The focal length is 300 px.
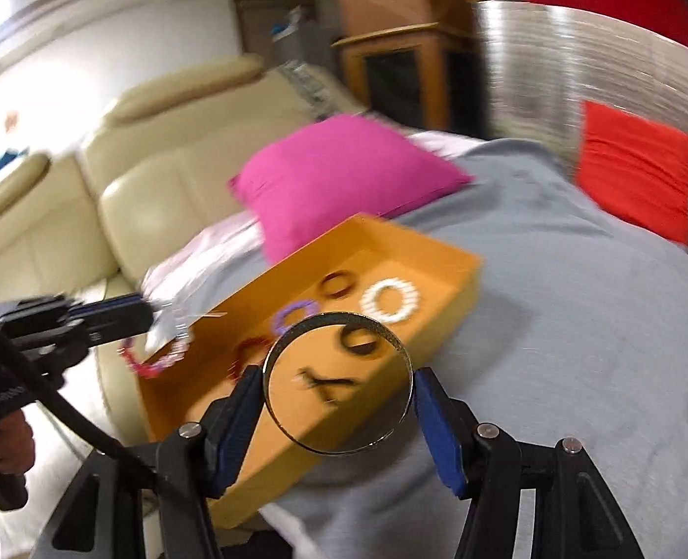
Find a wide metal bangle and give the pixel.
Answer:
(399, 346)

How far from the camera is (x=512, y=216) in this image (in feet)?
1.634

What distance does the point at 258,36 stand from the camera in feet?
10.675

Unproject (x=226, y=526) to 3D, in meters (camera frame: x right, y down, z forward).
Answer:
(-0.096, 0.202, 0.173)

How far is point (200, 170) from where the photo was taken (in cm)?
62.9

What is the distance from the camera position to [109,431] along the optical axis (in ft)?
0.951

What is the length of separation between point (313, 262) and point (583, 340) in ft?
1.163

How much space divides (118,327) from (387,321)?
0.857 ft

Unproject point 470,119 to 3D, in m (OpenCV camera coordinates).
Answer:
(0.478, -0.606, 0.955)

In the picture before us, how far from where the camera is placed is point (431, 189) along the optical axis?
502 millimetres

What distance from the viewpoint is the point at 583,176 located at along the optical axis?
59.6 centimetres

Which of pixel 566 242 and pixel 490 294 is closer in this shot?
pixel 490 294

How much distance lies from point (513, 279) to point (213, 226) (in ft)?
1.948

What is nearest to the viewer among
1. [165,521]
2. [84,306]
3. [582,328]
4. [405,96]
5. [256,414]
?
[165,521]

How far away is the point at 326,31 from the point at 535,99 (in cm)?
404.5

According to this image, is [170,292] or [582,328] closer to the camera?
[582,328]

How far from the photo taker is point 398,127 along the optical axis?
3.015 feet

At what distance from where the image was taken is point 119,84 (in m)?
2.335
